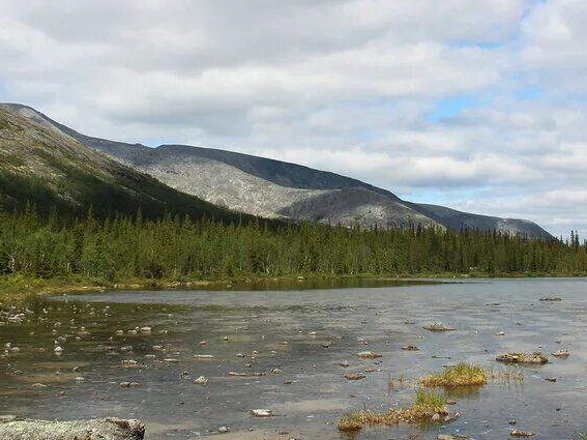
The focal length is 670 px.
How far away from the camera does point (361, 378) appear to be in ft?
112

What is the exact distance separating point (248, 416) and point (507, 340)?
30.8 m

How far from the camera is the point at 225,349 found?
45.0 meters

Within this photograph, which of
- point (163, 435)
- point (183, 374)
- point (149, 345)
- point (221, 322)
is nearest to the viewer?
point (163, 435)

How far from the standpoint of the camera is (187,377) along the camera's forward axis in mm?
34404

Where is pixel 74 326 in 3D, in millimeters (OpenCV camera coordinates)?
(-19068, 9232, 59007)

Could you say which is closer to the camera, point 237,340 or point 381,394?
point 381,394

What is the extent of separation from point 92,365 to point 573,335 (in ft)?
123

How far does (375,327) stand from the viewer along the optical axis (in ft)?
199

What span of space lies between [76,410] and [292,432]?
352 inches

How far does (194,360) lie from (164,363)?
201 cm

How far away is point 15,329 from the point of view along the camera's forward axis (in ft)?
182

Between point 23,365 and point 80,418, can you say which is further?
point 23,365

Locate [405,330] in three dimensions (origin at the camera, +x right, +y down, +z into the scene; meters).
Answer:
(9.55, 9.43, 57.66)

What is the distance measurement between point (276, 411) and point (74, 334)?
99.5ft

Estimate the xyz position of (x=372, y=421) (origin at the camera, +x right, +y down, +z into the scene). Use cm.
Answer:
(285, 728, 2466)

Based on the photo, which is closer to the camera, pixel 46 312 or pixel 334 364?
pixel 334 364

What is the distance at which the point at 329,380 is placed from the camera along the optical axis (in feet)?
110

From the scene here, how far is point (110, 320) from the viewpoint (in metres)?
66.1

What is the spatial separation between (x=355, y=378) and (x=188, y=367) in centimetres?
972

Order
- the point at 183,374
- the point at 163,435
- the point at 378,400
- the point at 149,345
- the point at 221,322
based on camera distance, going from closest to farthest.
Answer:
the point at 163,435, the point at 378,400, the point at 183,374, the point at 149,345, the point at 221,322

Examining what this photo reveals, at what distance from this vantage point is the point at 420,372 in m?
35.7

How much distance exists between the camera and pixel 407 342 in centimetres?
4934
